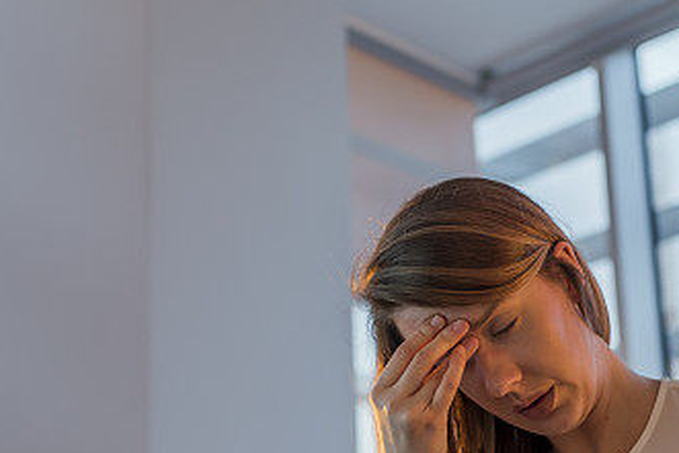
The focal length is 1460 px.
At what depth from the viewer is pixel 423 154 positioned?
13.8ft

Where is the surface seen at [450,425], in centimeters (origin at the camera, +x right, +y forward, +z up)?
(12, 155, -21)

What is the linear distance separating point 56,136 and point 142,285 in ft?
1.35

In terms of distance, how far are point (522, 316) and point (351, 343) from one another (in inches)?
65.1

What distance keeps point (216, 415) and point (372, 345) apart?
48.8 inches

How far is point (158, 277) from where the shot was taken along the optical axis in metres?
2.69

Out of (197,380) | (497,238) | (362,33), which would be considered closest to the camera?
(497,238)

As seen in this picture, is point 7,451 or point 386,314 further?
point 7,451

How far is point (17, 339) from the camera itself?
282 cm

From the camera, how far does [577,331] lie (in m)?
1.48

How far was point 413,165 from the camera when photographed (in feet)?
13.6

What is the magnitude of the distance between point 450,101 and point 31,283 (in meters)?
1.83

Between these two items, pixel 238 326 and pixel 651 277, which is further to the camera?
pixel 651 277

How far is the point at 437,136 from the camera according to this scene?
14.0 ft

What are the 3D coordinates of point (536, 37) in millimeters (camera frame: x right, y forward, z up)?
(566, 4225, 541)

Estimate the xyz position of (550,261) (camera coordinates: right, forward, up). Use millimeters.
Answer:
(214, 1480, -36)

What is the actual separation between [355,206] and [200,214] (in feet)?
3.85

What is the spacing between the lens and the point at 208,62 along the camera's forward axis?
2.93 m

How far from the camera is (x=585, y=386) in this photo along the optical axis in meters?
1.46

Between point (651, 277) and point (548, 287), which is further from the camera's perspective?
point (651, 277)

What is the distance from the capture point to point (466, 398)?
1541 millimetres

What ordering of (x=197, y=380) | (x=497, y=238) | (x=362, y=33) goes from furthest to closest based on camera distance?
(x=362, y=33) → (x=197, y=380) → (x=497, y=238)

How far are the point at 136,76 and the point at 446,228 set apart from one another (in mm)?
1532
